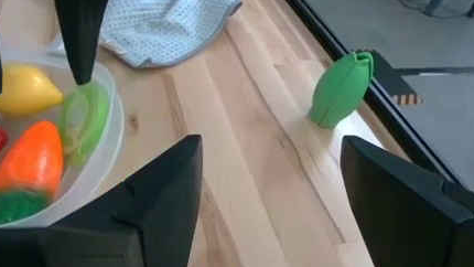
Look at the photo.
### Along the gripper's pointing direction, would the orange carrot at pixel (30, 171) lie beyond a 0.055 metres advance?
Yes

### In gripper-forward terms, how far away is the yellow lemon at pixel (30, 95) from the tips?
17 centimetres

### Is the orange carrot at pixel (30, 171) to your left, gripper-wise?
Yes

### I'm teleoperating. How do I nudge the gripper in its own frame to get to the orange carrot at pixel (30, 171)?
Left by 15 centimetres / down by 7 centimetres / forward by 10 centimetres

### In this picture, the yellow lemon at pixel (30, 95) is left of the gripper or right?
Left

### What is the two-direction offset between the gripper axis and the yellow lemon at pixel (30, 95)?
Left by 19 centimetres / down by 5 centimetres

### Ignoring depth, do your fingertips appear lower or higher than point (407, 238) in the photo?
Higher

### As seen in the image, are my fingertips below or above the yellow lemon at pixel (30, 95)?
Below

